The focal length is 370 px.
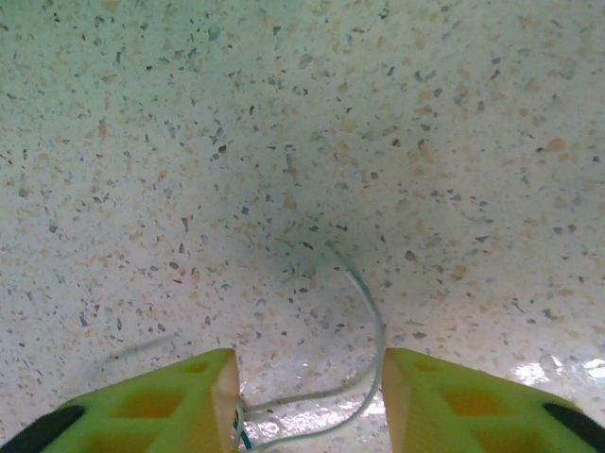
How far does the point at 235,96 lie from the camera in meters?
0.11

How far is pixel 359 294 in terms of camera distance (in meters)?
0.11

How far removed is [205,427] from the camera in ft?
0.22

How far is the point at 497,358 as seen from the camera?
106 millimetres

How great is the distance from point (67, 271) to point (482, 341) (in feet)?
0.47

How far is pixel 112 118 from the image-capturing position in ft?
0.40

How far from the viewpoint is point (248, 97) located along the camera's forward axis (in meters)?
0.11

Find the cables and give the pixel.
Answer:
(381,342)

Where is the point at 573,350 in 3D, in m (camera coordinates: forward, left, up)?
(0.101, -0.074, -0.033)

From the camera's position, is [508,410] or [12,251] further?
[12,251]

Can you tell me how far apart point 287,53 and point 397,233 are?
6.0cm

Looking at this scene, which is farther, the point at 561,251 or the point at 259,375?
the point at 259,375

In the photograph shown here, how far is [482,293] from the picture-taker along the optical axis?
10.4 cm

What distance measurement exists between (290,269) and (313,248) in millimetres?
10

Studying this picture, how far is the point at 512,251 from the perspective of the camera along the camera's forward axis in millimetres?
100

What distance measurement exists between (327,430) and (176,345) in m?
0.06

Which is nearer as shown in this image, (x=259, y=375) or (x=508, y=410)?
(x=508, y=410)

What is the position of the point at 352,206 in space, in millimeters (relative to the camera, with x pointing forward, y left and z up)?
(108, -14, 7)
